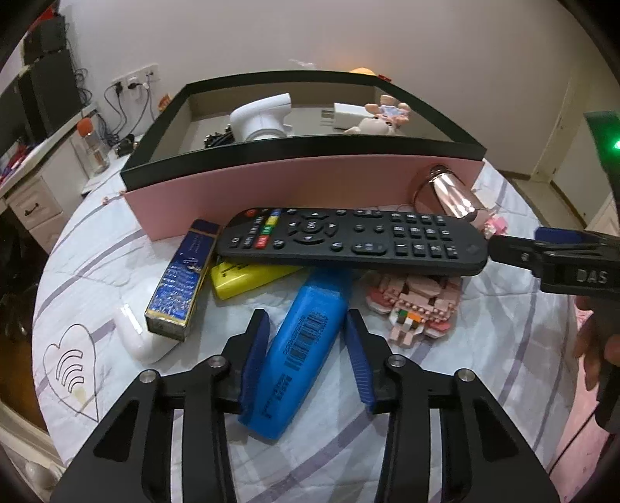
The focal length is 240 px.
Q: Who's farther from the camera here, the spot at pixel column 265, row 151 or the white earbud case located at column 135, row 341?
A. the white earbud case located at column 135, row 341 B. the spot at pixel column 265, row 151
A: B.
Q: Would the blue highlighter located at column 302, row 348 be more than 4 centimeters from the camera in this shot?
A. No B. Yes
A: B.
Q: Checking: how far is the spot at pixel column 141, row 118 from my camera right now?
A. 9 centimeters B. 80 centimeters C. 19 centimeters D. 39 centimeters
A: B.
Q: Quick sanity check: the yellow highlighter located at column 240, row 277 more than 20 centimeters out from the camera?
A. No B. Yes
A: A.
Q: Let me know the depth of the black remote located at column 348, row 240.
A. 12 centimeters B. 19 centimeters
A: A.
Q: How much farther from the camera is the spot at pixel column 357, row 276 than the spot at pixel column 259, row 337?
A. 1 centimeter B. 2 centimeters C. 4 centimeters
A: C.
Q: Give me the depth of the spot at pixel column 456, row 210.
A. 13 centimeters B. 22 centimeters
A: A.
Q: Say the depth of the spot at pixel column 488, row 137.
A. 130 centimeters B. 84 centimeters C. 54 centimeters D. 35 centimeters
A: A.
